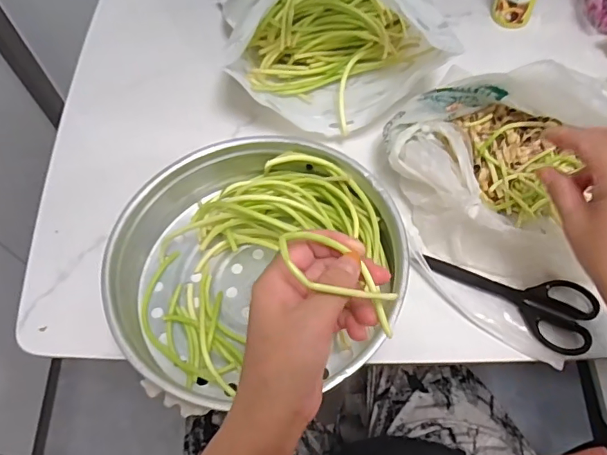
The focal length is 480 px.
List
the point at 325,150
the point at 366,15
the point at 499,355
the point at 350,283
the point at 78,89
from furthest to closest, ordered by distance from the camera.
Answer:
1. the point at 78,89
2. the point at 366,15
3. the point at 325,150
4. the point at 499,355
5. the point at 350,283

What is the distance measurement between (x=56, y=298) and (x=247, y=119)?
11.21 inches

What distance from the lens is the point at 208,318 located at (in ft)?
1.481

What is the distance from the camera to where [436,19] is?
0.557 metres

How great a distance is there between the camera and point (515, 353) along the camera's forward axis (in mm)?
422

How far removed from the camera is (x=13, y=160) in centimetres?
108.7

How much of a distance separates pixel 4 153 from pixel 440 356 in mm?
1003

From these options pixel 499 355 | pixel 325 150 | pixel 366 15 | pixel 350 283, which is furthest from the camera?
pixel 366 15

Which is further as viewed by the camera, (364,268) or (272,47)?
(272,47)

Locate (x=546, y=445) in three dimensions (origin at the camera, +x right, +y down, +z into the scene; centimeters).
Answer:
(55.0, 49.1, 103.7)

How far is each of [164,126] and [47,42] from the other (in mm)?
732

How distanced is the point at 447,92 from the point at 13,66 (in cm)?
99.5

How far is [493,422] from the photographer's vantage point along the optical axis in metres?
0.540

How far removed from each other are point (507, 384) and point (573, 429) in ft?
0.510

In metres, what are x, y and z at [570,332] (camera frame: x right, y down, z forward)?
(0.246, 0.097, 0.425)

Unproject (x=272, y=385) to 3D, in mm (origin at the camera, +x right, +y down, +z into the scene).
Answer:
(-16, 87, 263)

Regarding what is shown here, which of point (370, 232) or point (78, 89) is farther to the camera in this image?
point (78, 89)

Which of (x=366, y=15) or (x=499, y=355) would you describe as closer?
(x=499, y=355)

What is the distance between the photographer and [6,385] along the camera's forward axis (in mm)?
967

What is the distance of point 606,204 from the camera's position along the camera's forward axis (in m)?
0.316

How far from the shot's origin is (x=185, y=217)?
20.16 inches

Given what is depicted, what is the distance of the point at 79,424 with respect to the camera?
3.828ft
